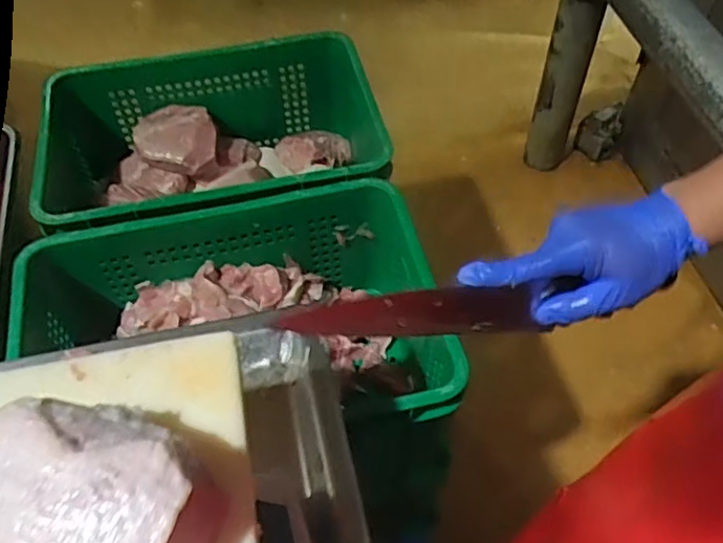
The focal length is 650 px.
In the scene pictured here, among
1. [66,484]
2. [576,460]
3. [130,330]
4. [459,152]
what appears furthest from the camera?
[459,152]

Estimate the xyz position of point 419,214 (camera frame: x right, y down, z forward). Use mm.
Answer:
(165, -162, 1845)

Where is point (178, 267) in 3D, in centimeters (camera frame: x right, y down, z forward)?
(-26.8, -0.5, 95.5)

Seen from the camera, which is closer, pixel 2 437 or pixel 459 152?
pixel 2 437

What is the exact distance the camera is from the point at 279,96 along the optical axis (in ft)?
4.013

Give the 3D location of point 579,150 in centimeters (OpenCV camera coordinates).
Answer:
(67.8, -37.5, 202.2)

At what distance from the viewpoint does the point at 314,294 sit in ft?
3.357

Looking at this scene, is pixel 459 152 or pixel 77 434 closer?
pixel 77 434

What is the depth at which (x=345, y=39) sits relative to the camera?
1133 millimetres

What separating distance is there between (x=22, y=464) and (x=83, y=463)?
3.2 cm

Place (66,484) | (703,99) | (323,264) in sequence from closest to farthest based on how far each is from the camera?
1. (66,484)
2. (323,264)
3. (703,99)

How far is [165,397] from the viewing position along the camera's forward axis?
440 millimetres

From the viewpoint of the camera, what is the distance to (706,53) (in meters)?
1.189

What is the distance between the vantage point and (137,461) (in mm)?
342

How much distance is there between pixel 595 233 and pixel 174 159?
836 mm

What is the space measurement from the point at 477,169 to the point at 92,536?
178.8cm

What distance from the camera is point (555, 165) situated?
79.27 inches

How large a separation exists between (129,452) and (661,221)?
1.262ft

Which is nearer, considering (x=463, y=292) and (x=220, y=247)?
(x=463, y=292)

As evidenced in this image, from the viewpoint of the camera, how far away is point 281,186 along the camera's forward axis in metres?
0.918

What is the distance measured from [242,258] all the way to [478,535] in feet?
2.329

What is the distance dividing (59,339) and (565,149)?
1601mm

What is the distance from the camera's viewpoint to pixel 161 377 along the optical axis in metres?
0.447
